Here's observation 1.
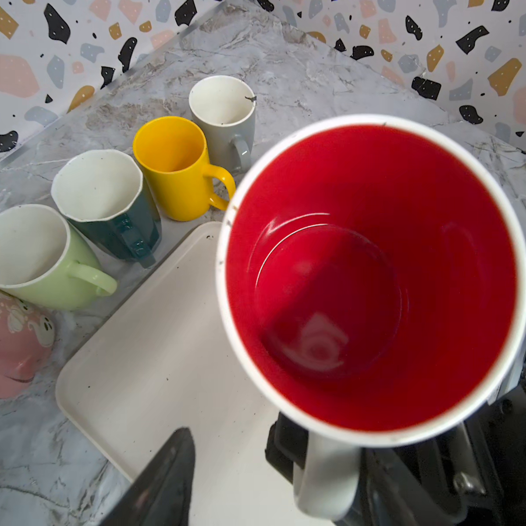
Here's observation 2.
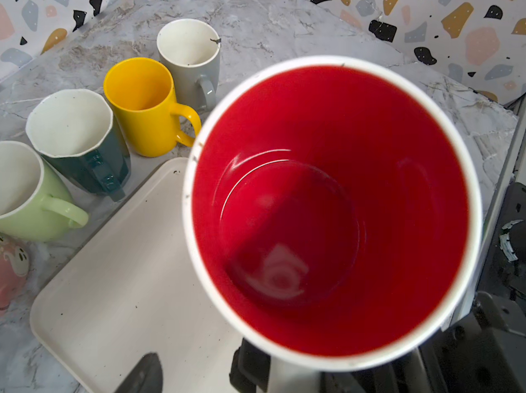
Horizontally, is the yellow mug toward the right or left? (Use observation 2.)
left

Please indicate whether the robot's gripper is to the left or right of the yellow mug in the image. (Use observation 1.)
right

